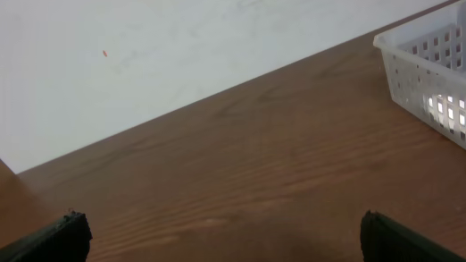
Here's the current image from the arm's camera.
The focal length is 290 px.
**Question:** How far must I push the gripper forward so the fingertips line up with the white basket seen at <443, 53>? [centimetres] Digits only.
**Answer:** 29.2

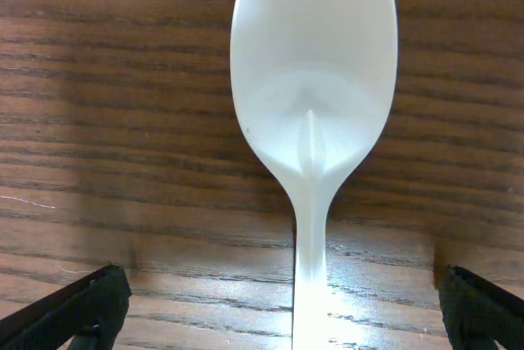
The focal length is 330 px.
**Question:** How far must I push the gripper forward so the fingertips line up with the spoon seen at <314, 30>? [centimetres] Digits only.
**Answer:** 1.1

